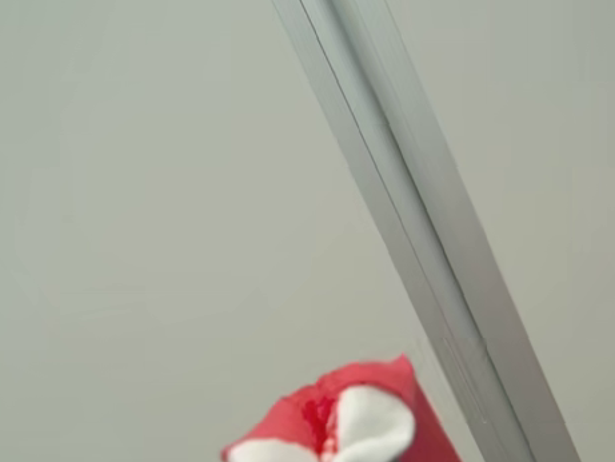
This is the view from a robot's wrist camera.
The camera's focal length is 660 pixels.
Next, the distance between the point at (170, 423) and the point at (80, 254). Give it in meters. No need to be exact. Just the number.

0.17

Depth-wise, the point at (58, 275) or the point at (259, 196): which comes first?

point at (259, 196)

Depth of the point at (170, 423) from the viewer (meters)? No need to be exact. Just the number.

0.58

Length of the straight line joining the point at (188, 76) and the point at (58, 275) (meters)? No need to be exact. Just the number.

0.22

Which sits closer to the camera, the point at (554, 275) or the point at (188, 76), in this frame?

point at (554, 275)

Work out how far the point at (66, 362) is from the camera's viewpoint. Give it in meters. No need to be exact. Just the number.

0.62

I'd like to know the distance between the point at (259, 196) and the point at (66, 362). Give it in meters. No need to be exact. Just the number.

0.27

